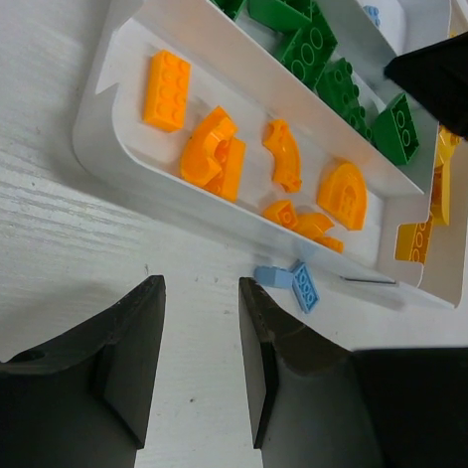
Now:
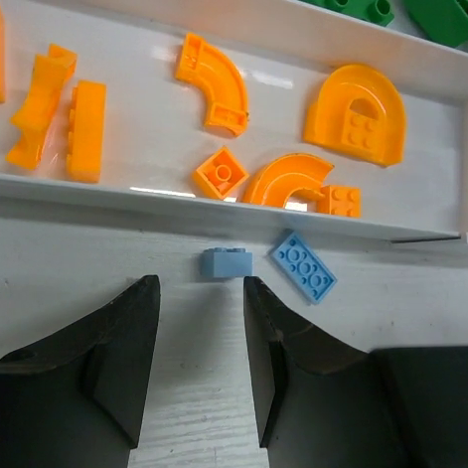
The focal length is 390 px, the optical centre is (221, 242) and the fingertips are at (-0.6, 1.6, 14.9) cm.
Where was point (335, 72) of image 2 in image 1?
[341, 165]
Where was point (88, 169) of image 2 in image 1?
[230, 194]
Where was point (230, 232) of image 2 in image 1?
[271, 257]
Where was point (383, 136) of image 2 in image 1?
[355, 211]
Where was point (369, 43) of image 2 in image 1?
[359, 151]
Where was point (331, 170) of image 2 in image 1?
[331, 227]
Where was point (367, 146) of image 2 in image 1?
[349, 216]
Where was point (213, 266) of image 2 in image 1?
[274, 279]
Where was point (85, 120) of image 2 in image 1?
[232, 162]
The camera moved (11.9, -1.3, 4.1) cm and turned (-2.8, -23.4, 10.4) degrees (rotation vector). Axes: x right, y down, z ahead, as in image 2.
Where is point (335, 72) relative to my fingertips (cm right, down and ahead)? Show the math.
Match in image 1: (341, 165)
Lens distortion: small
Without the rotation = (341, 165) rotated by (2.8, 23.4, -10.4) degrees = (532, 80)
Disparity in x = 532 - 335 = 197 px
Pixels from centre = 532 - 221 = 311 px
Depth = (focal length · move right - pixels from centre · move ahead) / disparity = (390 · 11.9 - 311 · 4.1) / 197 = (4641 - 1275.1) / 197 = 3365.9 / 197 = 17.1 cm
Right of the camera = (x - centre x) · depth / focal length = (335 - 221) · 17.1 / 390 = 5.0 cm
Down from the camera = (y - centre y) · depth / focal length = (72 - 242) · 17.1 / 390 = -7.5 cm
From the fingertips = (right, down, depth) - fingertips = (5.0, -7.5, 17.1) - (-0.6, 1.6, 14.9) = (5.6, -9.1, 2.2) cm
Would closing now pinch that exact spot? no
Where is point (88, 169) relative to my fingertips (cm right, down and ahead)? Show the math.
Match in image 1: (230, 194)
Lens distortion: small
Without the rotation = (230, 194) rotated by (2.8, 23.4, -10.4) degrees = (388, 152)
Disparity in x = 388 - 88 = 300 px
Pixels from centre = 388 - 221 = 167 px
Depth = (focal length · move right - pixels from centre · move ahead) / disparity = (390 · 11.9 - 167 · 4.1) / 300 = (4641 - 684.7) / 300 = 3956.3 / 300 = 13.2 cm
Right of the camera = (x - centre x) · depth / focal length = (88 - 221) · 13.2 / 390 = -4.5 cm
Down from the camera = (y - centre y) · depth / focal length = (169 - 242) · 13.2 / 390 = -2.5 cm
From the fingertips = (right, down, depth) - fingertips = (-4.5, -2.5, 13.2) - (-0.6, 1.6, 14.9) = (-3.9, -4.1, -1.7) cm
Would closing now pinch that exact spot? no
